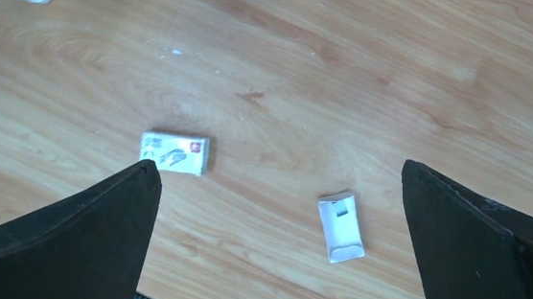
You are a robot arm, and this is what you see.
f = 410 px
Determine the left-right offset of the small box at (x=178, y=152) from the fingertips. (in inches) 3.1 inches left
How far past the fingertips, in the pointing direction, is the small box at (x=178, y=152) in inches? 4.5 inches
